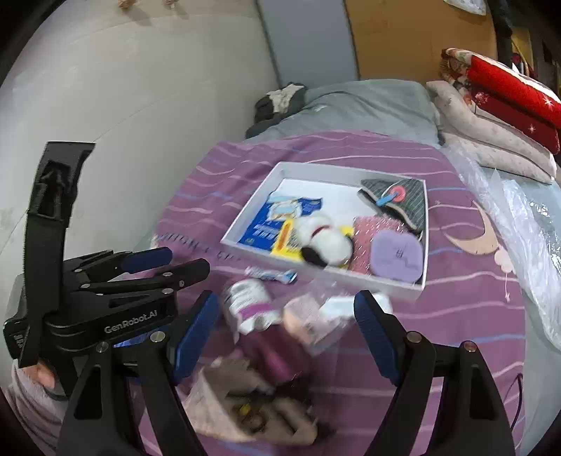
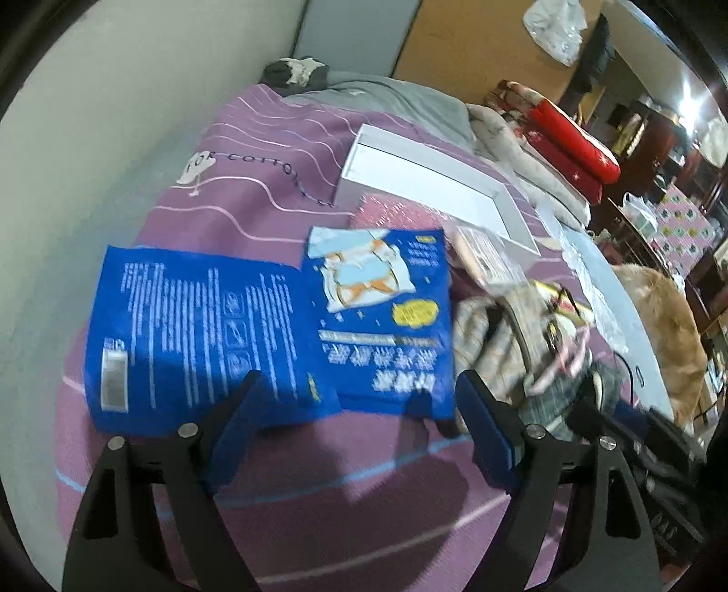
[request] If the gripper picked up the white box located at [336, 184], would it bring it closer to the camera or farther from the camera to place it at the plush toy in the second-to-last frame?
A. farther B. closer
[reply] B
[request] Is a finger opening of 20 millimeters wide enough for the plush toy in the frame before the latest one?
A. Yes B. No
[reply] B
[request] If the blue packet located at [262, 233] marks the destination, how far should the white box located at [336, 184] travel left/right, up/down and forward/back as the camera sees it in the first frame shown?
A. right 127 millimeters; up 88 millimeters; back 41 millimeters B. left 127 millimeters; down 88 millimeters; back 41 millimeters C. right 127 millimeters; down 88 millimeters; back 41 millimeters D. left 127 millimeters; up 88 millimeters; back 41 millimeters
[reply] B
